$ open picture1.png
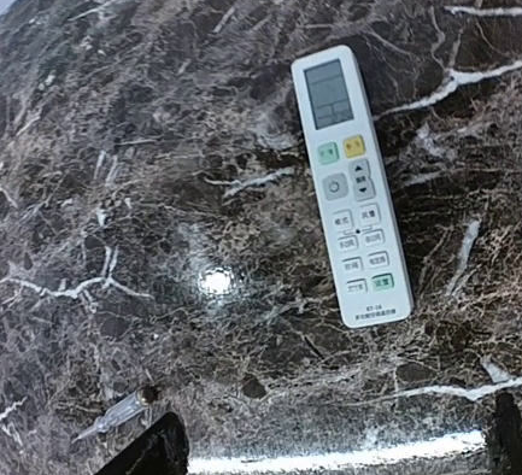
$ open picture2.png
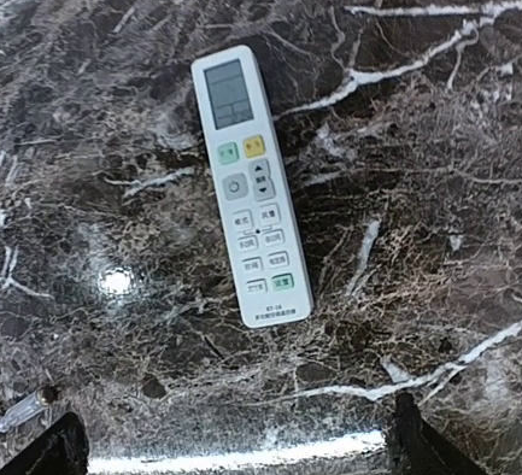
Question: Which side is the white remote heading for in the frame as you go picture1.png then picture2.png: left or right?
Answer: Left.

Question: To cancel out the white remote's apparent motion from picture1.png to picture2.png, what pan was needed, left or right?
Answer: Left.

